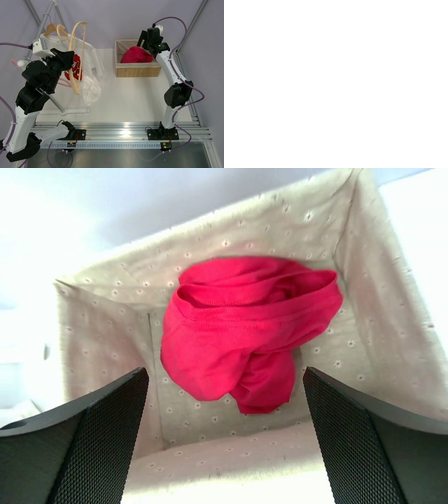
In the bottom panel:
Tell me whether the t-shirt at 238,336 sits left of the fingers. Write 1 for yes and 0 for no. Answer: 0
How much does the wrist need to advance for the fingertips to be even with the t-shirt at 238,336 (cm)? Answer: 13.2 cm
